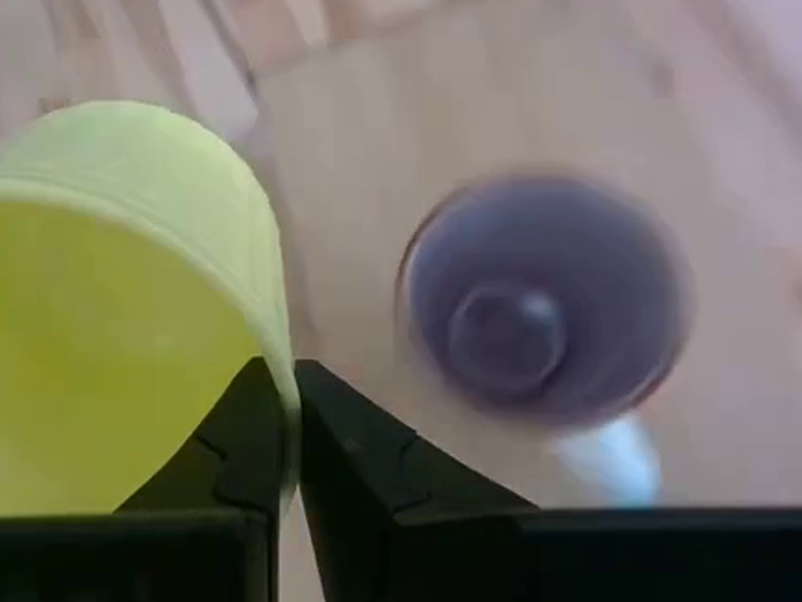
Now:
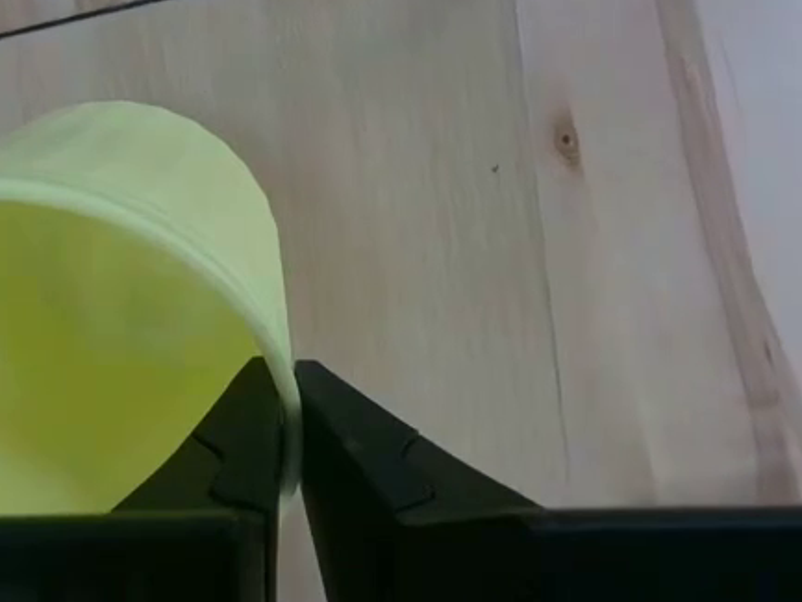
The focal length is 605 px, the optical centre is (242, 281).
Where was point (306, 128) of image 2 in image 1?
[501, 59]
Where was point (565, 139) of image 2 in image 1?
[657, 70]
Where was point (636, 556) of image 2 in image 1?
on the gripper
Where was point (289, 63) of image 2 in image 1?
[485, 31]
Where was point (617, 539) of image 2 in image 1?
on the gripper
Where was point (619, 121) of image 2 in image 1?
[689, 54]
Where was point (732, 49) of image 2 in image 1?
[748, 4]
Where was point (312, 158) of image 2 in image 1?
[507, 73]
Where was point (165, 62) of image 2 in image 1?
[414, 43]
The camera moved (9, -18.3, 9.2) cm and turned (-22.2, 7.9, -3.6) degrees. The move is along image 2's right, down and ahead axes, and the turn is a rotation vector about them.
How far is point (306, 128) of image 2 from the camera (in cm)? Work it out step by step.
Match in image 1: (501, 59)
Lens distortion: small
Corrected for the turn = (501, 59) rotated by (22.2, -7.9, 3.6) degrees = (481, -225)
Disparity in y = -225 − 128 = -353 px
Pixels from centre = -225 − 281 = -506 px
Depth = (focal length × move down − pixels from centre × move ahead) / disparity = (605 × (-18.3) − (-506) × 9.2) / (-353) = (-11071.5 − (-4655.2)) / (-353) = -6416.3 / (-353) = 18.2 cm
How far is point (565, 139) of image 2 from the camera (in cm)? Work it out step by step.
Match in image 1: (657, 70)
Lens distortion: small
Corrected for the turn = (657, 70) rotated by (22.2, -7.9, 3.6) degrees = (642, -182)
Disparity in y = -182 − 139 = -321 px
Pixels from centre = -182 − 281 = -463 px
Depth = (focal length × move down − pixels from centre × move ahead) / disparity = (605 × (-18.3) − (-463) × 9.2) / (-321) = (-11071.5 − (-4259.6)) / (-321) = -6811.9 / (-321) = 21.2 cm
